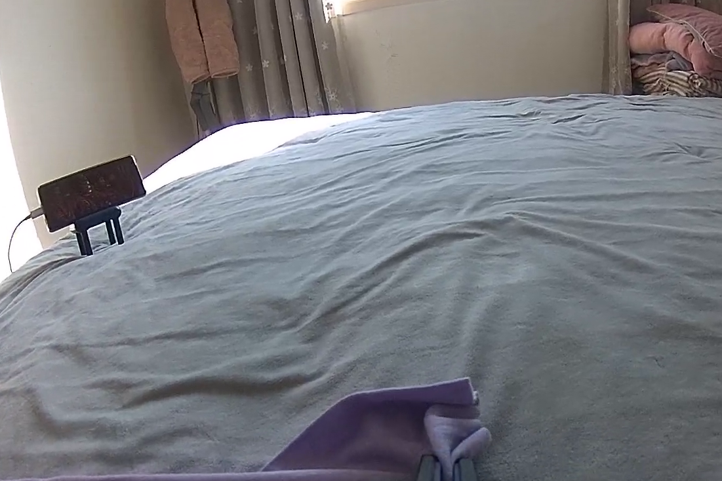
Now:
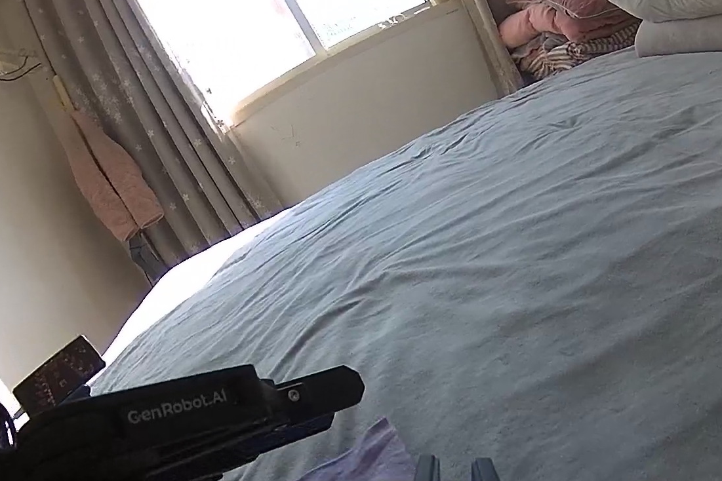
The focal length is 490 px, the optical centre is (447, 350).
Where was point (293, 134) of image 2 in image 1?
[393, 44]
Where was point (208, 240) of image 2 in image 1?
[271, 113]
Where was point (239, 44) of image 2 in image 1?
out of view
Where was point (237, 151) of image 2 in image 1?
[334, 40]
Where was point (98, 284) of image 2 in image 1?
[147, 115]
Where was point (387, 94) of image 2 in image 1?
[499, 44]
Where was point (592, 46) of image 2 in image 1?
[713, 85]
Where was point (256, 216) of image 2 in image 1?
[326, 108]
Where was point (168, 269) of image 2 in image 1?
[222, 126]
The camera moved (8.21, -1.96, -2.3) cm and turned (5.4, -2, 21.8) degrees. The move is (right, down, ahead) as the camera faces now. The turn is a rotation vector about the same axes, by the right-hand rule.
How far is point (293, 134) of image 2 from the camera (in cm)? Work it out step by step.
Match in image 1: (393, 44)
Lens distortion: too large to triangulate
Estimated depth ~ 208.8 cm
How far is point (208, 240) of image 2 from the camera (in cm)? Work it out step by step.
Match in image 1: (271, 113)
Lens distortion: too large to triangulate
Estimated depth ~ 210.9 cm
